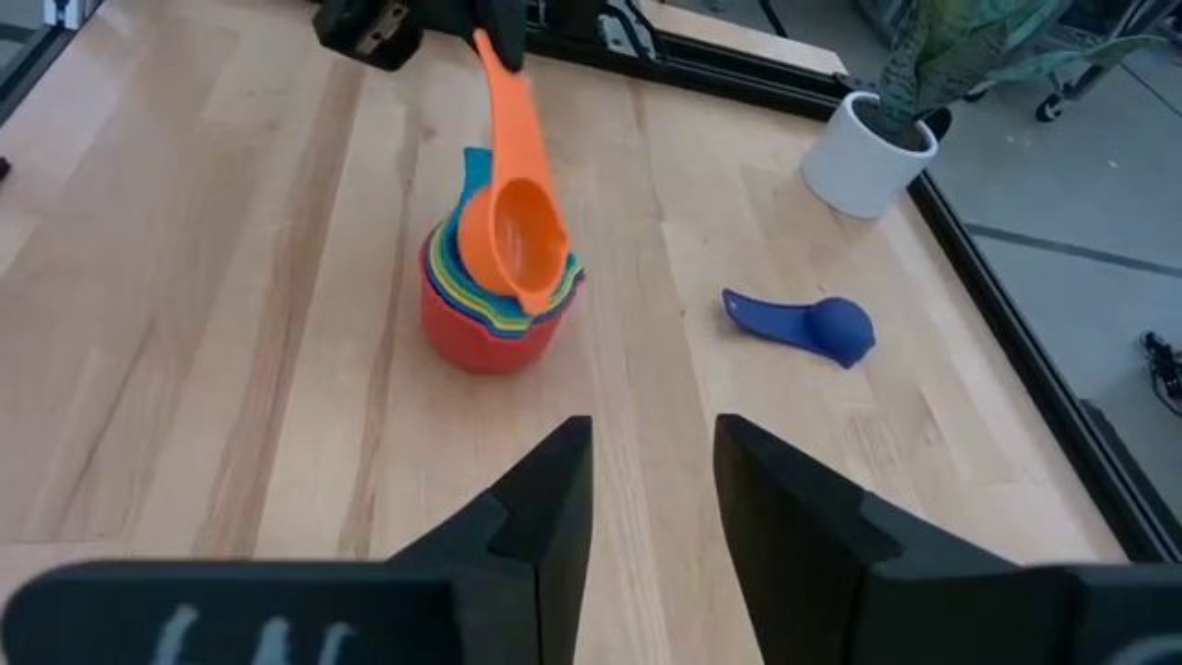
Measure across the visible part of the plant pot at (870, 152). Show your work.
True span ≈ 8.8 cm
Opposite edges: (826, 129), (908, 186)
Span in the image = √((908 − 826)² + (186 − 129)²) = 100 px
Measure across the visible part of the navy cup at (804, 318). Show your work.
True span ≈ 11.7 cm
Opposite edges: (723, 290), (874, 343)
Span in the image = √((874 − 723)² + (343 − 290)²) = 160 px
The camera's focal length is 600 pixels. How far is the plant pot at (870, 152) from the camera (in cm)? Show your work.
Depth = focal length × true span / span in the image = 600 × 8.8 / 100 = 52.8 cm
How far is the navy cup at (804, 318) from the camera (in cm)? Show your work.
Depth = focal length × true span / span in the image = 600 × 11.7 / 160 = 43.9 cm
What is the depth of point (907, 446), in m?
0.40
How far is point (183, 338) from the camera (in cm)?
30.1
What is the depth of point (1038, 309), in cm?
206.2
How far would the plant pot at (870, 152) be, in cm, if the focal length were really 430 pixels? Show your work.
Depth = focal length × true span / span in the image = 430 × 8.8 / 100 = 37.8 cm
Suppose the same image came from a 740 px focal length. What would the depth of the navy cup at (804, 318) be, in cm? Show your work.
Depth = focal length × true span / span in the image = 740 × 11.7 / 160 = 54.1 cm
